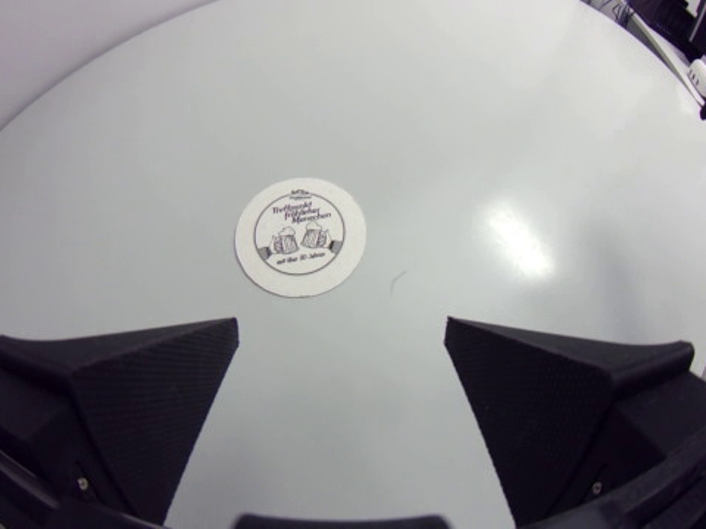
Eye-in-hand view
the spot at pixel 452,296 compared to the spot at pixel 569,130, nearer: the spot at pixel 452,296
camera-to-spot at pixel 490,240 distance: 25.7 cm
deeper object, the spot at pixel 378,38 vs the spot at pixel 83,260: the spot at pixel 378,38
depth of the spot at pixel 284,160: 27.8 cm
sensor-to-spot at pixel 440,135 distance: 29.6 cm
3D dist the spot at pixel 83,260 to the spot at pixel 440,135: 36.1 cm
